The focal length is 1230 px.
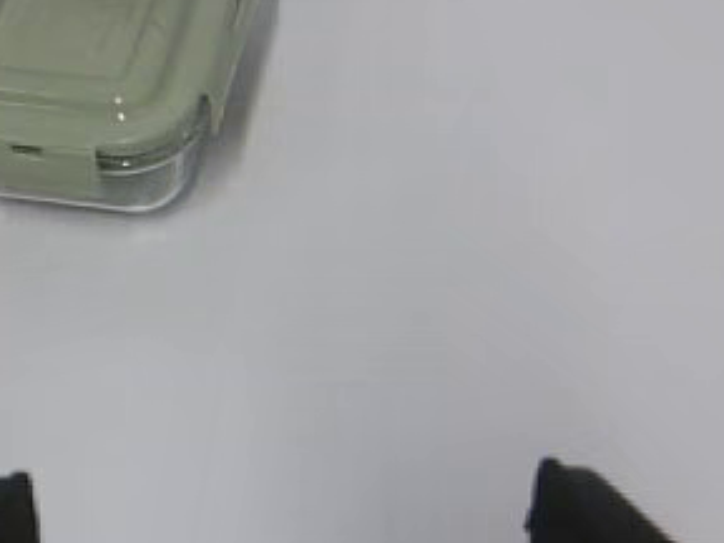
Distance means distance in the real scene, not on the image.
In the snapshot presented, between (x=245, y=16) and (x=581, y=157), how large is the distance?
0.427 ft

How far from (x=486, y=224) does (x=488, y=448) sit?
0.088m

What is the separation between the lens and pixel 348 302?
0.409 meters

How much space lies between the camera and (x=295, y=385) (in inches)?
15.30

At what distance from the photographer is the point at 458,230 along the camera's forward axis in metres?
0.428

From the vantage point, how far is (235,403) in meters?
0.384

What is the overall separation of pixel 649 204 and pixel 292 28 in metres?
0.155

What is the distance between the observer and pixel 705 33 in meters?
0.485

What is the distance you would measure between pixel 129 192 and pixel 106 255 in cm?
2.8

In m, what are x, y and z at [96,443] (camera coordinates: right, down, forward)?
(-0.082, 0.053, 0.375)

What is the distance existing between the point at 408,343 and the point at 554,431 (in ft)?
0.178

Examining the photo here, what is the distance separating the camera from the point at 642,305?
0.410m

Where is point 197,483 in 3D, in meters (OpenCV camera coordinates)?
(-0.049, 0.064, 0.367)

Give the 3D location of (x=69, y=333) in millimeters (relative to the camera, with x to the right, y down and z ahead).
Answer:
(-96, 20, 399)

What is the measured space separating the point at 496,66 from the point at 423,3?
4.4 cm

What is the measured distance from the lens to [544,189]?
439 millimetres

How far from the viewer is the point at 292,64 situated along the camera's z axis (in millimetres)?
474

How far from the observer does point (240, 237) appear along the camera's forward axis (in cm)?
42.5
